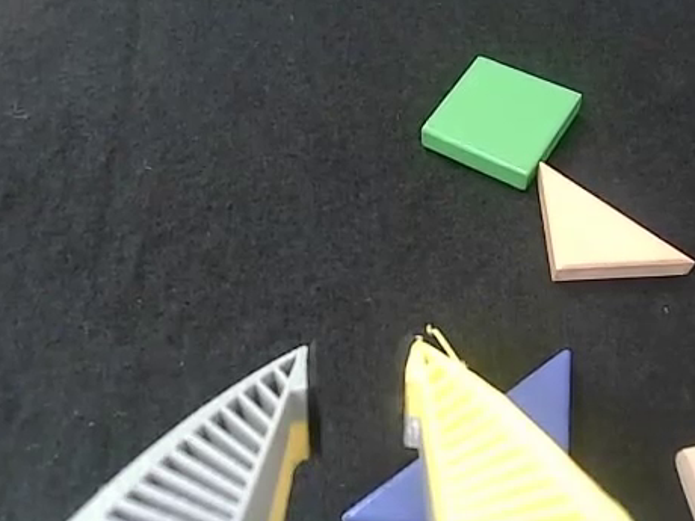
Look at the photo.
1. Depth reading at the green square at x=503, y=123?
(A) 0.056m
(B) 0.201m
(C) 0.086m
(D) 0.131m
B
2. How far is the dark blue triangle at x=538, y=396 from where the picture was taken?
(A) 0.154m
(B) 0.080m
A
3. Distance from the green square at x=503, y=123 to the dark blue triangle at x=538, y=396?
(A) 0.051m
(B) 0.085m
(C) 0.030m
(D) 0.018m
B
4. Point x=123, y=329 is how far from the camera?
(A) 0.290m
(B) 0.189m
B
5. What is the Euclidean distance between point x=662, y=43 and point x=123, y=329?
(A) 0.313m
(B) 0.186m
(C) 0.111m
B
6. please estimate depth for point x=656, y=224
(A) 0.187m
(B) 0.331m
(C) 0.585m
A
